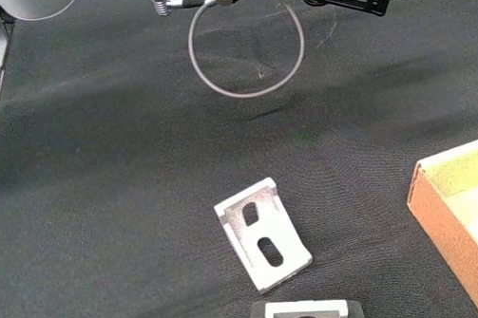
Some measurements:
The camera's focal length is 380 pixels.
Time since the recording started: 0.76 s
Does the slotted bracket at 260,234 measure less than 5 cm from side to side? Yes
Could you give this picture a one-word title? Bracket
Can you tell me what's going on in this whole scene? A silvery metal bracket with two openings lies on a dark, slightly wrinkled cloth, and part of another pale piece shows at the bottom edge. The corner of an open cardboard-colored box comes in from the right. At the top, a gray cable loops down from some equipment that is mostly out of view.
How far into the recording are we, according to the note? 0.76 seconds
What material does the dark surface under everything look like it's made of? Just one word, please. Fabric
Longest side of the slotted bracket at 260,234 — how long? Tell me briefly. From one end to the other, the slotted bracket at 260,234 is roughly 5.5 cm.
